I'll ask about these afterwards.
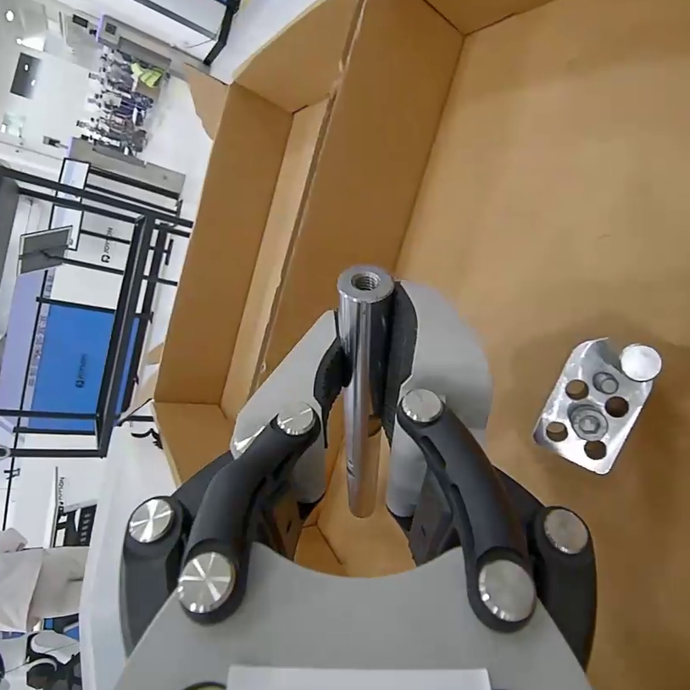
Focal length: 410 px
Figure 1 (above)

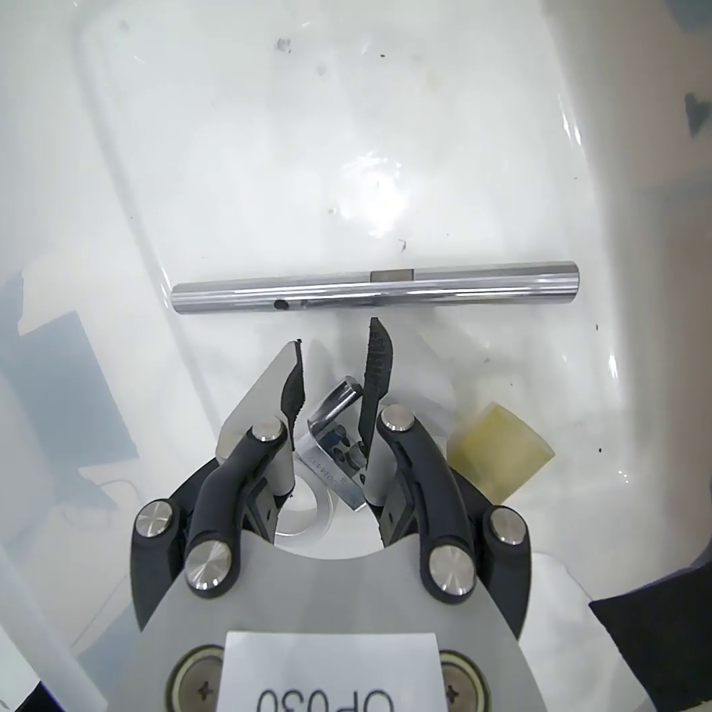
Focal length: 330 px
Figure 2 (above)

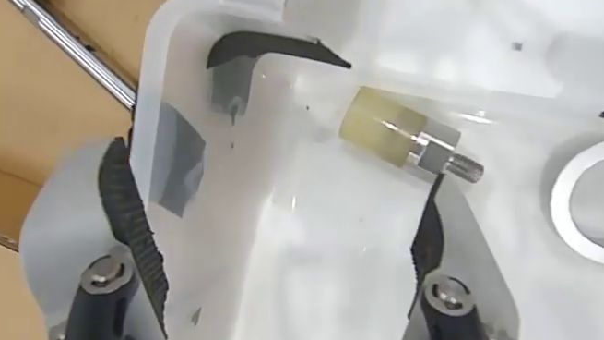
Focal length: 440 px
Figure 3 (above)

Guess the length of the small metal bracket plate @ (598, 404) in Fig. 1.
4.2cm
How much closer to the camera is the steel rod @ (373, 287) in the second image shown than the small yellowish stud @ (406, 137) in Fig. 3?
5.0cm
